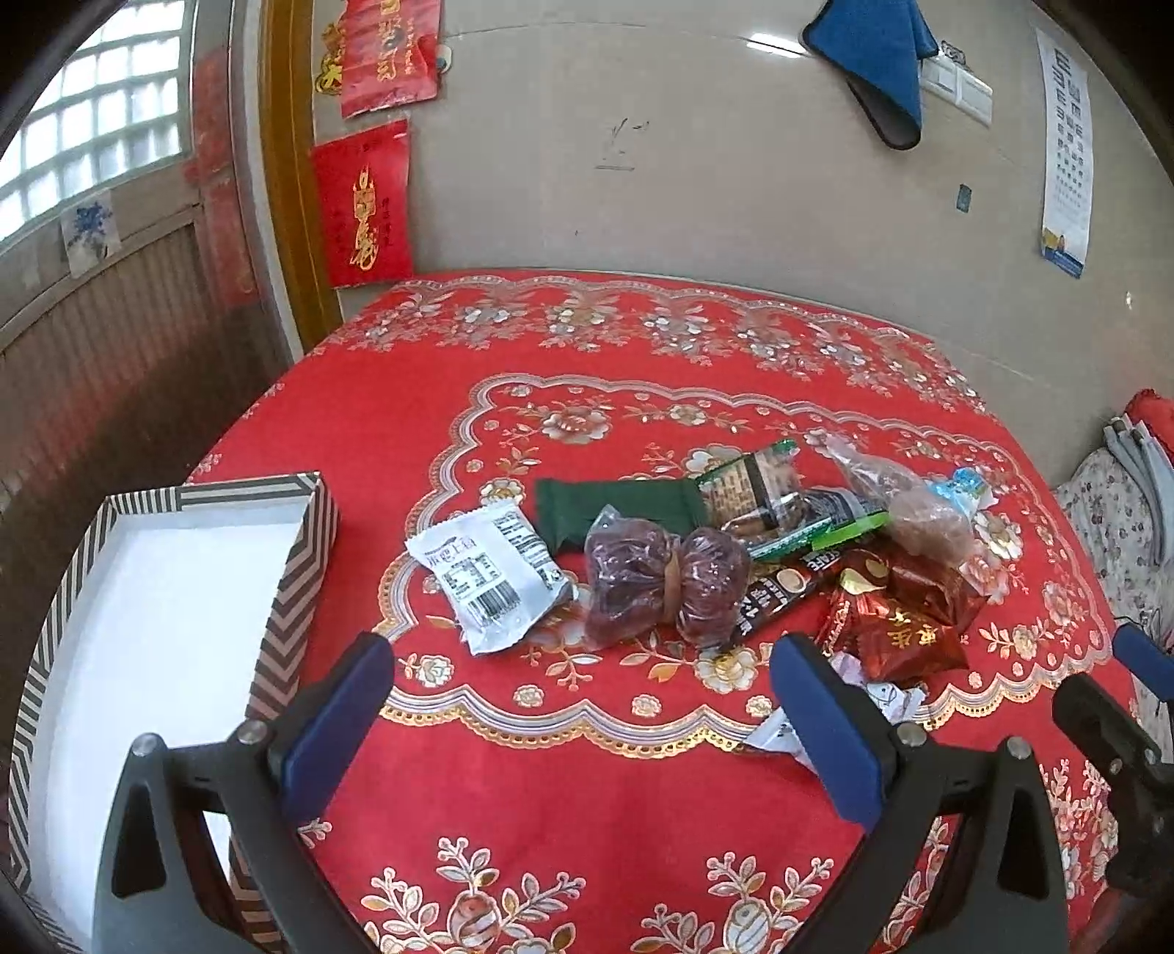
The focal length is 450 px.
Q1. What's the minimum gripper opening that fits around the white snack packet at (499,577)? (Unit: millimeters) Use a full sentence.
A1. Measured across, the white snack packet at (499,577) comes to 52 mm.

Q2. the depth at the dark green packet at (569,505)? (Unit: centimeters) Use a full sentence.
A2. In camera coordinates, the dark green packet at (569,505) has a depth of 24.4 cm.

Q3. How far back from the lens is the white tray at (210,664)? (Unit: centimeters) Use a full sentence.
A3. The estimated depth of the white tray at (210,664) from the camera is 16.5 cm.

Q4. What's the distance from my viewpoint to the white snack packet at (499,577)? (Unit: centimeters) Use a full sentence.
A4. The camera sees the white snack packet at (499,577) at a depth of 19.7 cm.

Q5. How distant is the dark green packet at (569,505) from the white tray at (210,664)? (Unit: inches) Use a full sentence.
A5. Taking depth into account, the white tray at (210,664) and the dark green packet at (569,505) are 8.7 in apart.

